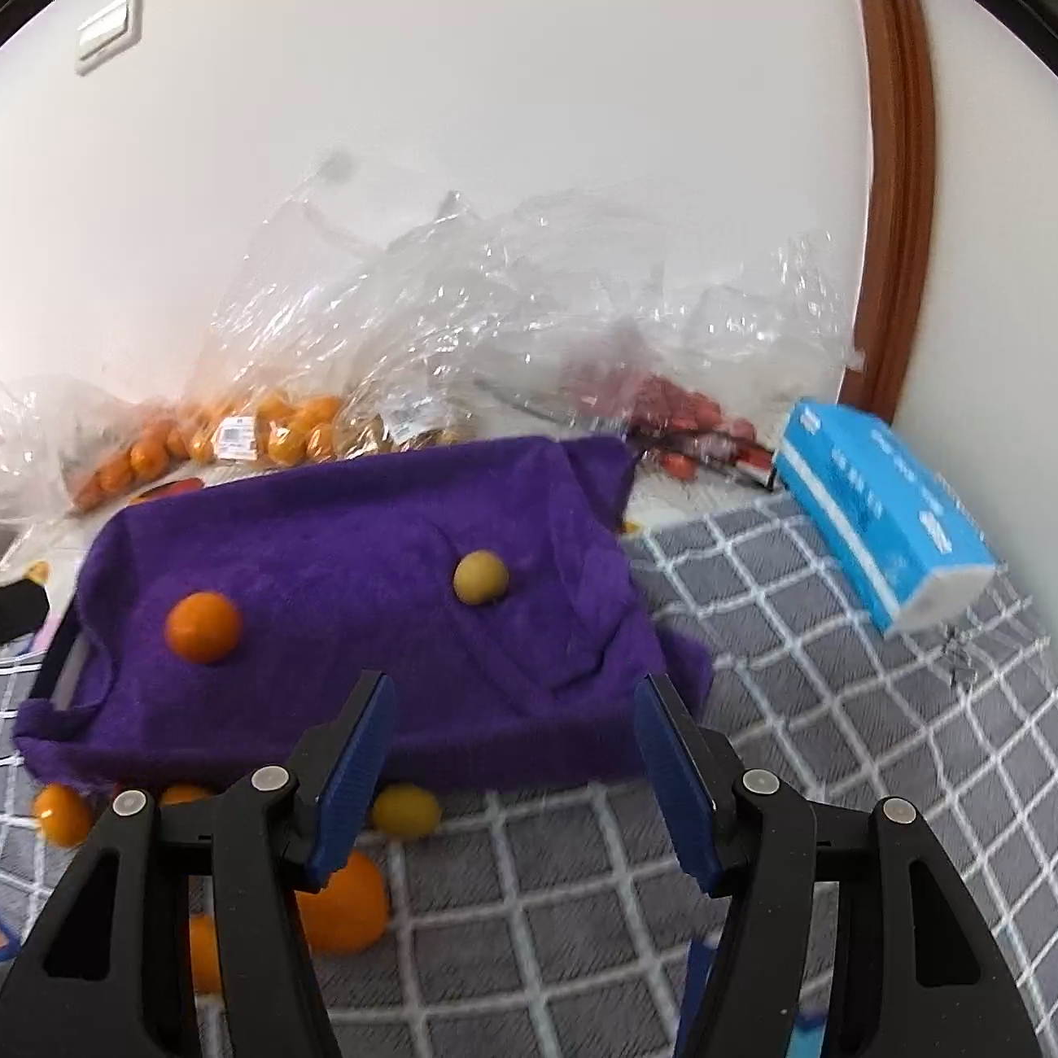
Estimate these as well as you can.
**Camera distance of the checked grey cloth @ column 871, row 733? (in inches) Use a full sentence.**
The estimated depth of the checked grey cloth @ column 871, row 733 from the camera is 7.0 inches.

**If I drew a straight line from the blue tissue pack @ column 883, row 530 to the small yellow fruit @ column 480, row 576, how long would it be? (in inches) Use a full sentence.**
Measured in 3D, the distance from the blue tissue pack @ column 883, row 530 to the small yellow fruit @ column 480, row 576 is 8.7 inches.

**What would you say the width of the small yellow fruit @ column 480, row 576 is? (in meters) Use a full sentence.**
A grasp on the small yellow fruit @ column 480, row 576 requires a jaw opening of about 0.029 meters.

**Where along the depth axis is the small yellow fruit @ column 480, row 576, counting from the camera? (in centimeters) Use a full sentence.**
The distance between the lens and the small yellow fruit @ column 480, row 576 is 24.8 centimeters.

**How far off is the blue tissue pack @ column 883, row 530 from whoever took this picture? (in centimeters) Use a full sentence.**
Measured from the camera, the blue tissue pack @ column 883, row 530 is 21.7 centimeters away.

